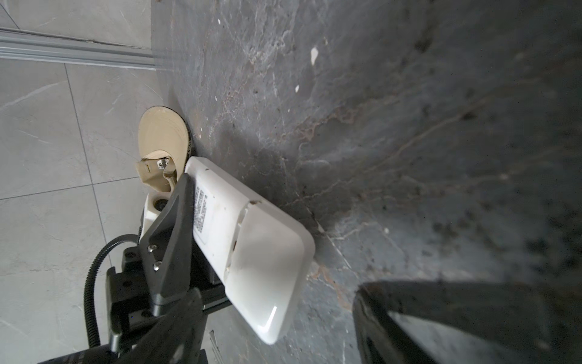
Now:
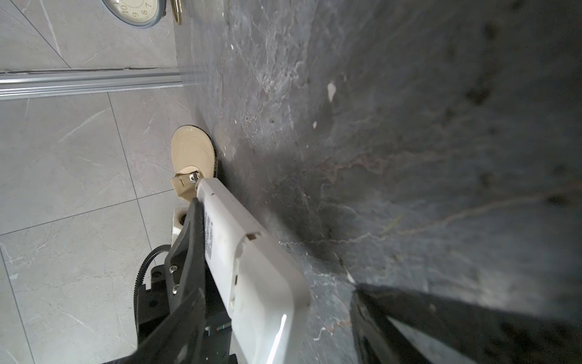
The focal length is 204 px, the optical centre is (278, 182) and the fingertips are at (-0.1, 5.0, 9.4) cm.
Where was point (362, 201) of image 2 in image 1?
[335, 152]
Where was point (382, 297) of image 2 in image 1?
[347, 236]
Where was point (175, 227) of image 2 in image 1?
[149, 211]
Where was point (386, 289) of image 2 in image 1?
[351, 227]
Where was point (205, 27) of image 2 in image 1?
[190, 3]
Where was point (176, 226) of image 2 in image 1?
[150, 210]
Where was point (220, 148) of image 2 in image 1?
[195, 130]
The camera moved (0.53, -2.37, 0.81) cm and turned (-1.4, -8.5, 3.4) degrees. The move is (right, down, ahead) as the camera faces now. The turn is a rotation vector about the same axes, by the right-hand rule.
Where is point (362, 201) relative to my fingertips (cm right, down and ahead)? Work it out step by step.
In image 1: (335, 152)
Lens distortion: small
Without the rotation = (335, 152) rotated by (1.4, 8.5, -3.4) degrees = (367, 141)
Disparity in y = 141 - 201 = -60 px
Pixels from centre = 141 - 182 = -41 px
Depth = (focal length * move down - pixels from centre * move ahead) / disparity = (204 * (-2.37) - (-41) * 0.81) / (-60) = (-483.48 - (-33.21)) / (-60) = -450.27 / (-60) = 7.5 cm
Right of the camera = (x - centre x) * depth / focal length = (362 - 278) * 7.5 / 204 = 3.1 cm
Down from the camera = (y - centre y) * depth / focal length = (201 - 182) * 7.5 / 204 = 0.7 cm
From the fingertips = (right, down, depth) - fingertips = (3.1, 0.7, 7.5) - (-0.1, 5.0, 9.4) = (3.2, -4.3, -1.9) cm
Between the fingers? no
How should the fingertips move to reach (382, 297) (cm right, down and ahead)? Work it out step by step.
In image 1: (347, 236)
Lens distortion: small
Without the rotation = (347, 236) rotated by (1.4, 8.5, -3.4) degrees = (385, 229)
Disparity in y = 229 - 297 = -68 px
Pixels from centre = 229 - 182 = 47 px
Depth = (focal length * move down - pixels from centre * move ahead) / disparity = (204 * (-2.37) - 47 * 0.81) / (-68) = (-483.48 - 38.07) / (-68) = -521.55 / (-68) = 7.7 cm
Right of the camera ~ 3.9 cm
Down from the camera ~ 4.0 cm
From the fingertips = (right, down, depth) - fingertips = (3.9, 4.0, 7.7) - (-0.1, 5.0, 9.4) = (4.0, -1.0, -1.7) cm
Between the fingers? maybe
